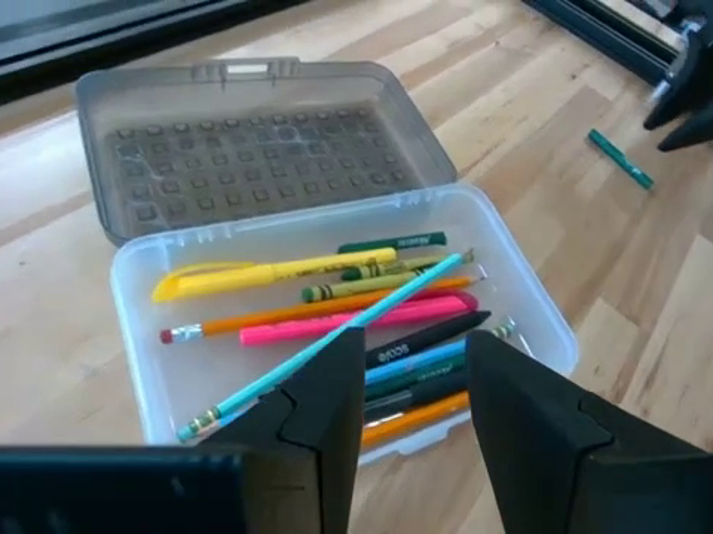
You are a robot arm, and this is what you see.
What depth would a depth sensor at the camera report for the teal pencil at pixel (381, 309)? 27.3 cm
I need to know which is nearer the camera, the box at pixel (138, 335) or pixel (180, 113). the box at pixel (138, 335)
Work out how far pixel (577, 221) is from the camera's viewpoint. 38.2 cm
Find the depth of pixel (692, 260). 39.0 cm
Depth to pixel (639, 152), please. 46.5 cm
Find the depth of pixel (318, 193). 32.9 cm
Need to know if pixel (698, 301) is further from the camera than pixel (83, 422). Yes or no? yes
